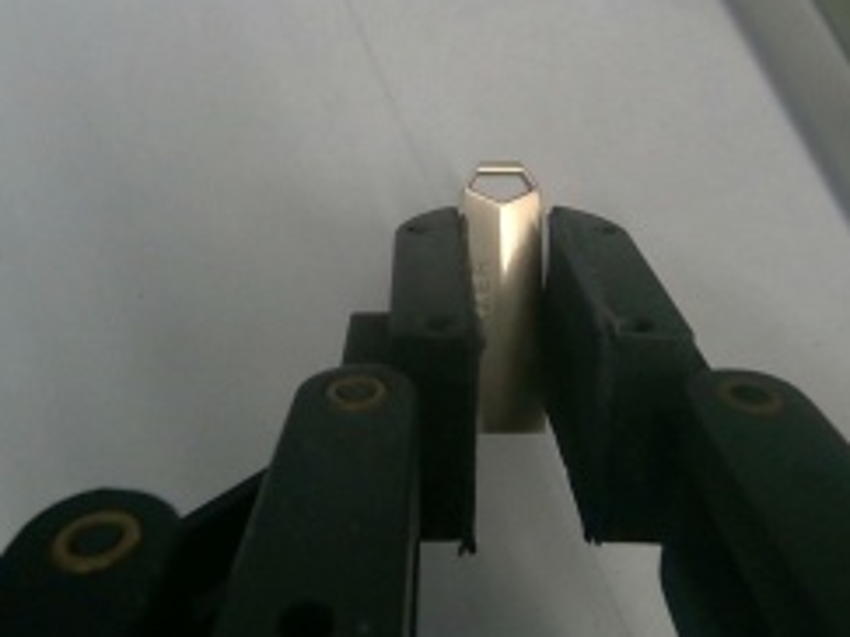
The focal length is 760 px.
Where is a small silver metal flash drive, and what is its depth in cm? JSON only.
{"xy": [501, 215], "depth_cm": 9.2}
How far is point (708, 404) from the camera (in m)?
0.068
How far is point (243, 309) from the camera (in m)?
0.137
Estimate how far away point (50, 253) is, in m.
0.141
